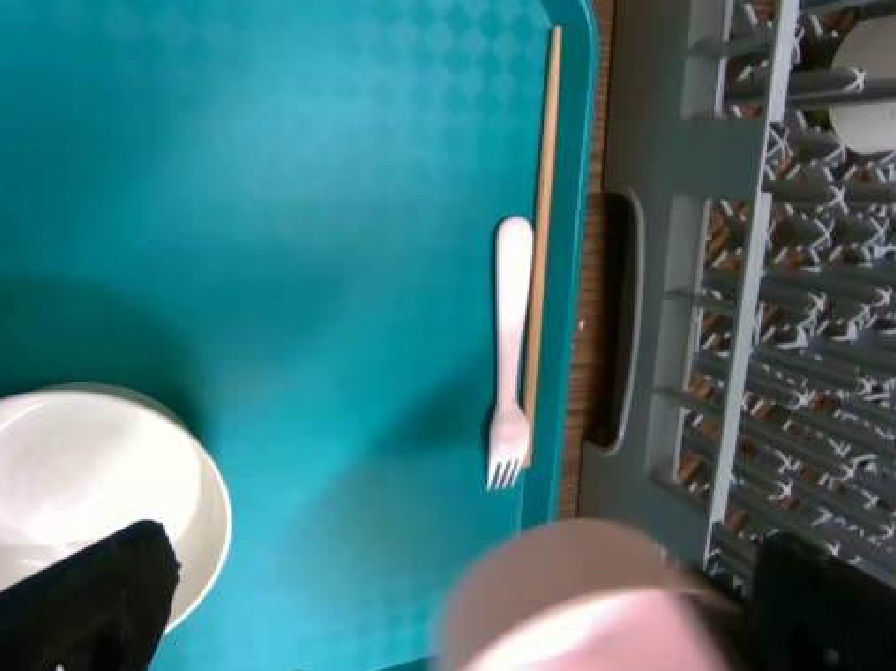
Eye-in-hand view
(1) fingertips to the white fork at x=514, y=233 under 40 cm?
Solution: yes
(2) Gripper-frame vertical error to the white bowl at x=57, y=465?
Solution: down by 9.4 cm
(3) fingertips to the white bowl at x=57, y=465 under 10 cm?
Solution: no
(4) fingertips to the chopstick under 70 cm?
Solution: yes
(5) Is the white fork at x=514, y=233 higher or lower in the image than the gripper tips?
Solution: higher
